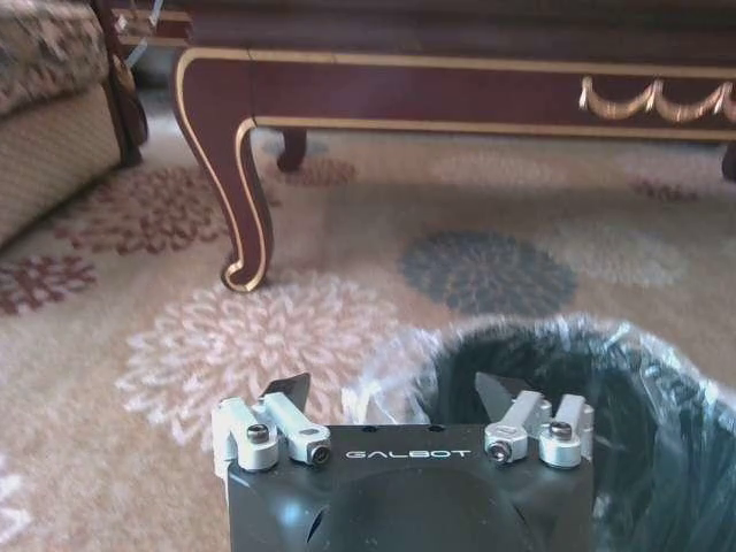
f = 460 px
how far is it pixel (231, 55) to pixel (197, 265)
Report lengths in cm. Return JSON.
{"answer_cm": 43.9}

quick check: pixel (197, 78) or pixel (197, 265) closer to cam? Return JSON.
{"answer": "pixel (197, 78)"}

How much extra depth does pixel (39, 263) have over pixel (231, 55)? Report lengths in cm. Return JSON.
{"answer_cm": 27.0}

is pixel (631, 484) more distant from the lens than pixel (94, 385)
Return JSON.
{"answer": false}

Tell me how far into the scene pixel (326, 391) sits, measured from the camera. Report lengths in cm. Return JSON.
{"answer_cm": 64.4}

